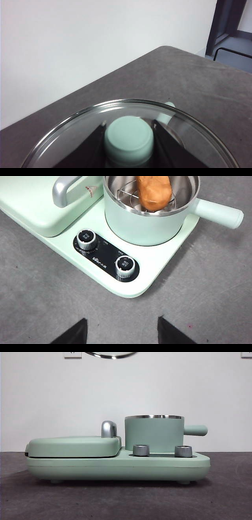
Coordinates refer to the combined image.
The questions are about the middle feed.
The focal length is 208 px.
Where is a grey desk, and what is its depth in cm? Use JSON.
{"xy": [26, 298], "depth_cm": 38.8}
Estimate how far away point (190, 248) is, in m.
0.45
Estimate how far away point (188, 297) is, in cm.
40.3
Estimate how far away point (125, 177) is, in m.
0.38
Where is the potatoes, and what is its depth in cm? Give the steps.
Position in the image: (154, 186)
Endpoints: (138, 189), (170, 183)
Apparent span = √((170 − 138)² + (189 − 183)²) = 33 px
True span ≈ 5.3 cm
Distance from the camera = focal length × true span ÷ apparent span = 208 × 5.3 ÷ 33 = 33.4 cm
